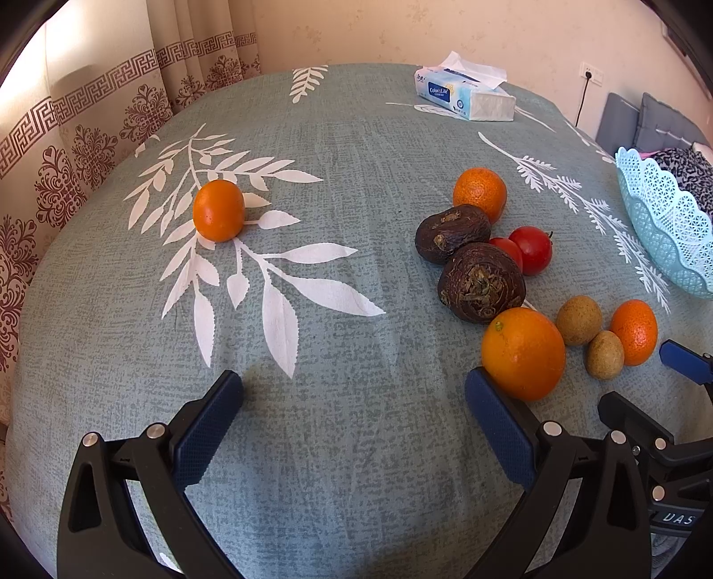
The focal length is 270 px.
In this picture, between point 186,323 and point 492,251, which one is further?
point 186,323

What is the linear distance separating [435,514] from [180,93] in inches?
28.17

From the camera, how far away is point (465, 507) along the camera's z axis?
0.075 metres

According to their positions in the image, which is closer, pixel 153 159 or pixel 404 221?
pixel 404 221

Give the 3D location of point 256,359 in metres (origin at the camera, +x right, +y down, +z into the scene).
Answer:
(-0.044, 0.029, 0.117)

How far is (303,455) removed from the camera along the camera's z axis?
92 mm

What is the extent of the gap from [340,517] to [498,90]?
1.403 ft

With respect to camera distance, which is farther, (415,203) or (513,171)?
(513,171)

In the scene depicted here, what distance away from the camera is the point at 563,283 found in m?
0.136

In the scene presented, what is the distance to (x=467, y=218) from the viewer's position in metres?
0.126

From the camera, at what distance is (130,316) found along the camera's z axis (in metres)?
0.131

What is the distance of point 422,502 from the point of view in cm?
7.9

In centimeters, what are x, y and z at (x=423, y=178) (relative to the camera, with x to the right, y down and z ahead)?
(5.4, -8.9, 19.4)

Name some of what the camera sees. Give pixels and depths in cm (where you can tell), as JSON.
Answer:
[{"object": "patterned curtain", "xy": [89, 134]}, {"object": "orange", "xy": [524, 354], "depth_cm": 8.6}]

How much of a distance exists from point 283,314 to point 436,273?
83 millimetres

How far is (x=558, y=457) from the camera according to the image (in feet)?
0.158

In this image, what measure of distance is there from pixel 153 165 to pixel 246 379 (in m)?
0.291

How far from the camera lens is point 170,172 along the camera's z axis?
0.719ft
